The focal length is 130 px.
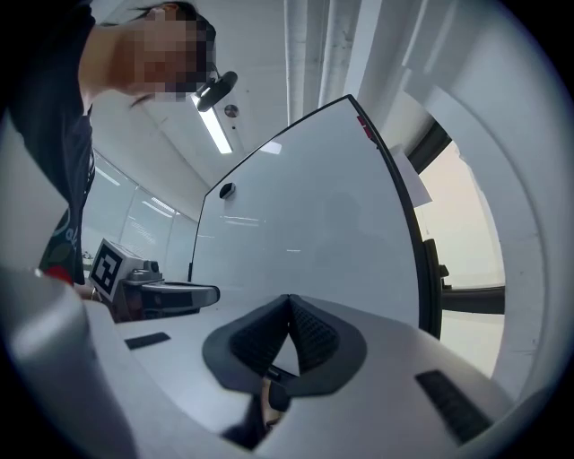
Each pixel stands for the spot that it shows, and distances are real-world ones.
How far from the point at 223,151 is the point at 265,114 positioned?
91.5 cm

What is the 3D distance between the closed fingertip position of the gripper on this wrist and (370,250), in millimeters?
215

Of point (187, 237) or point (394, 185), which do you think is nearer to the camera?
point (394, 185)

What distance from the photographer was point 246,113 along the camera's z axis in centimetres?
173.9

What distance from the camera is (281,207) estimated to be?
0.425 metres

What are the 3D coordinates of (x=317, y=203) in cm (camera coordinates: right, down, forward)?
(7.7, -6.4, 34.4)

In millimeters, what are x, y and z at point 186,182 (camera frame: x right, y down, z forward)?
(-2528, -1144, 2805)

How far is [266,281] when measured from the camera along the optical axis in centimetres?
38.6

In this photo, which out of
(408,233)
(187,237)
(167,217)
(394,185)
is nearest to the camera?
(408,233)

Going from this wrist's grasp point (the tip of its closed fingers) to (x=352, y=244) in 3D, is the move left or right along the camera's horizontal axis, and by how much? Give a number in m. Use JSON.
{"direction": "right", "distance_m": 0.141}

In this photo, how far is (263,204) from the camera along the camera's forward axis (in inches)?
19.18

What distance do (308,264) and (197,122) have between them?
296.6 cm

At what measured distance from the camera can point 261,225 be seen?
463 millimetres

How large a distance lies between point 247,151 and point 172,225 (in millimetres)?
2346

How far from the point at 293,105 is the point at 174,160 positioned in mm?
3182

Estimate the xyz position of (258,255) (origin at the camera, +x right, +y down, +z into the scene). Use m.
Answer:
(-0.099, 0.089, 0.436)

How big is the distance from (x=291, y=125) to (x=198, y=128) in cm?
256.5

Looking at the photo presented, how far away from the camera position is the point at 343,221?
0.951ft

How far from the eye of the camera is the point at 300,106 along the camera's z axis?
25.82 inches

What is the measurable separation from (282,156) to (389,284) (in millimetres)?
528

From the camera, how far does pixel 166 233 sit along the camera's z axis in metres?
2.316

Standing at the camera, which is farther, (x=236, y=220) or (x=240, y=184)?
(x=240, y=184)

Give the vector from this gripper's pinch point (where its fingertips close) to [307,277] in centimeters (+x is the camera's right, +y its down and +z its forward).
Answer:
(5.2, 6.5, 20.4)

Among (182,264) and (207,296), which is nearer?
(207,296)

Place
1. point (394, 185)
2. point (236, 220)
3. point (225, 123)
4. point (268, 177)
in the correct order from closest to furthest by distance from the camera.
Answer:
point (394, 185)
point (268, 177)
point (236, 220)
point (225, 123)

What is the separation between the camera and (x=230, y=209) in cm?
65.6

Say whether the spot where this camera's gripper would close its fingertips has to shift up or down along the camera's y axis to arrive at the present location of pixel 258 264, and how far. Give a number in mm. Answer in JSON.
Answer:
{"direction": "down", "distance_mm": 63}
